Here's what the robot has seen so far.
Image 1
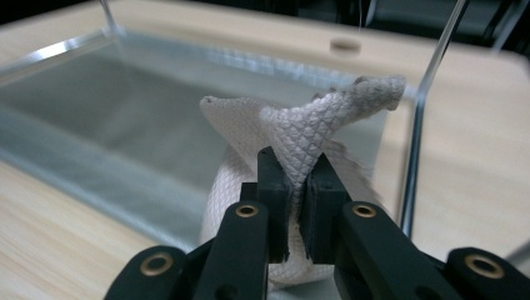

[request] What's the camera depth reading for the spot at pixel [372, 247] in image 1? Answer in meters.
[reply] about 0.06 m
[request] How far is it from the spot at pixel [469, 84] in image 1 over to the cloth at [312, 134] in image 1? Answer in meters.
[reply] about 0.37 m
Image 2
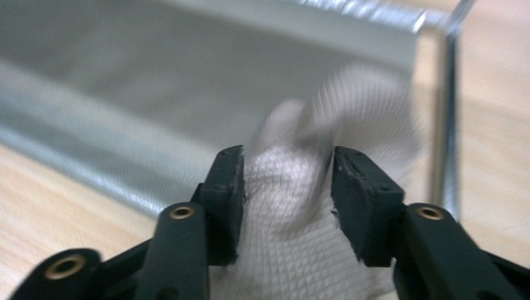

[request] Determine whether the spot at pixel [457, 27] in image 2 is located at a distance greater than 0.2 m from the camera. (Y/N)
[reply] Y
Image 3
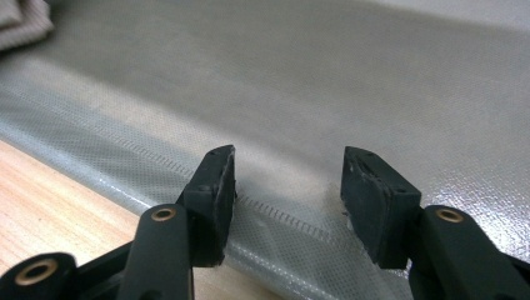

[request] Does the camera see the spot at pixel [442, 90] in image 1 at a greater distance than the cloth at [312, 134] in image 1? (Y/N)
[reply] Y
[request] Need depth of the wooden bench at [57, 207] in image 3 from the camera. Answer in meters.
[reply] about 0.12 m
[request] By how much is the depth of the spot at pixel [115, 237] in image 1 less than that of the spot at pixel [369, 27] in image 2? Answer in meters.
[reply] 0.06 m
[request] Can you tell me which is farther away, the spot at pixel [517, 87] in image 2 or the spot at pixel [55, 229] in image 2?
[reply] the spot at pixel [517, 87] in image 2
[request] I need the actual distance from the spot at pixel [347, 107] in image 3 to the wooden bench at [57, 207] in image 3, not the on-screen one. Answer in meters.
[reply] about 0.14 m
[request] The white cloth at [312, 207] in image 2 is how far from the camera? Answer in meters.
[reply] about 0.11 m
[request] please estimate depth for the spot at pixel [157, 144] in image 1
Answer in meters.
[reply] about 0.25 m
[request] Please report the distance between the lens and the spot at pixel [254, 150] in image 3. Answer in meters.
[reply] about 0.11 m
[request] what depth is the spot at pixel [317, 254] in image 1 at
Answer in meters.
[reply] about 0.08 m
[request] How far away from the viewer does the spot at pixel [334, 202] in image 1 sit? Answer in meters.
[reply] about 0.07 m
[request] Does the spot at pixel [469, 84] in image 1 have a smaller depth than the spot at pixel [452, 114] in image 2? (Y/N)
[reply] N
